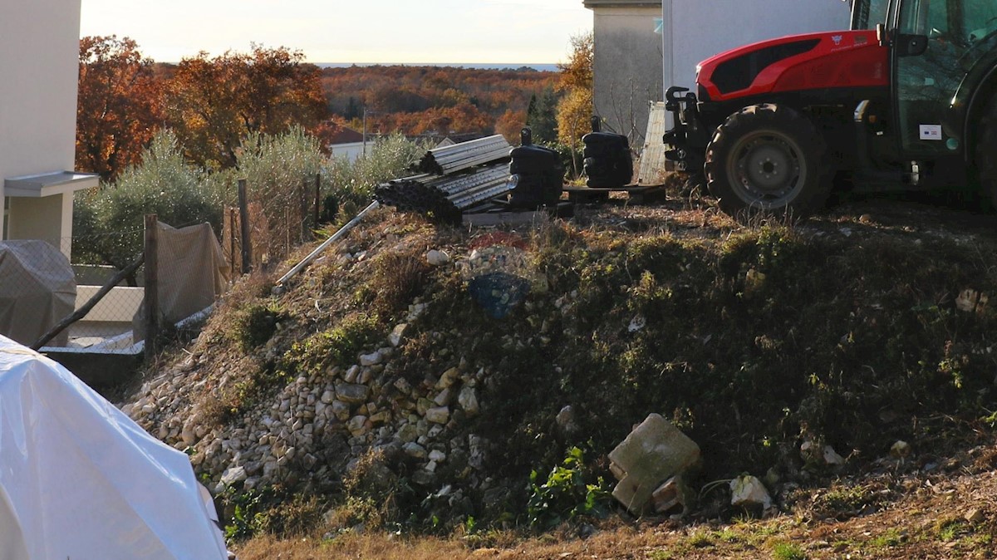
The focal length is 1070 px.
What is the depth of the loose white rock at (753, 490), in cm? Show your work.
Endpoints: (730, 498), (771, 498)
Actual span ≈ 29.1 cm
Apparent span = 771 − 730 = 41 px
Distance = focal length × actual span ÷ apparent span = 1070 × 29.1 ÷ 41 = 759.4 cm
